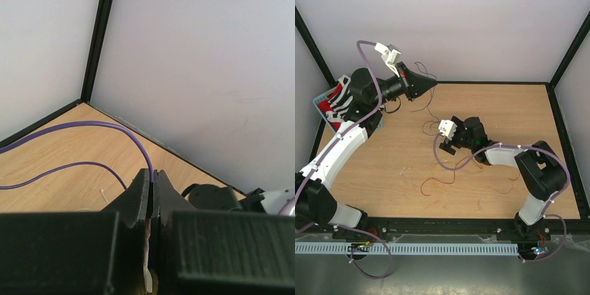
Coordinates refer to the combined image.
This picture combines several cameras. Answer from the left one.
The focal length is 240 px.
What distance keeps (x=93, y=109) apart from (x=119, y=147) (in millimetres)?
201

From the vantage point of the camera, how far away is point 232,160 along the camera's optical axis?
2.756ft

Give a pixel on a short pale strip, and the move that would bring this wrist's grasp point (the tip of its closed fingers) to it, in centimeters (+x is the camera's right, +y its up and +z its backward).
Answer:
(104, 195), offset (-10.6, -10.6, -47.1)

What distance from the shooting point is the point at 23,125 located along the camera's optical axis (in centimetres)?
71.5

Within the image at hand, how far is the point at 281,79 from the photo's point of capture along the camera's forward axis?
0.648 m

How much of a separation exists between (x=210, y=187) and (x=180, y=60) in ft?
1.680

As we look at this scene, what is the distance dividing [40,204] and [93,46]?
537 mm

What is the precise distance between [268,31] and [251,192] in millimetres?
536

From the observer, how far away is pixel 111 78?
0.868m

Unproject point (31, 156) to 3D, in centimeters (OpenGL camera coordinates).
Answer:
(-30.6, -2.3, -63.4)

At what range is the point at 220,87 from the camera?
72.6cm

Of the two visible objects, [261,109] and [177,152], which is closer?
[261,109]

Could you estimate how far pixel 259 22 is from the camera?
601 millimetres

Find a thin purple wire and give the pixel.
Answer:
(71, 126)

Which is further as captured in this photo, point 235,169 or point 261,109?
point 235,169

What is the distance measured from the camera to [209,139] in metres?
0.835

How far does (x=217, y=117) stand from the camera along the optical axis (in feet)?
2.565

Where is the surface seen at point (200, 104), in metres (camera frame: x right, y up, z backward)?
(0.173, 0.139, -0.782)

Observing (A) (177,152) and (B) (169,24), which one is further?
(A) (177,152)
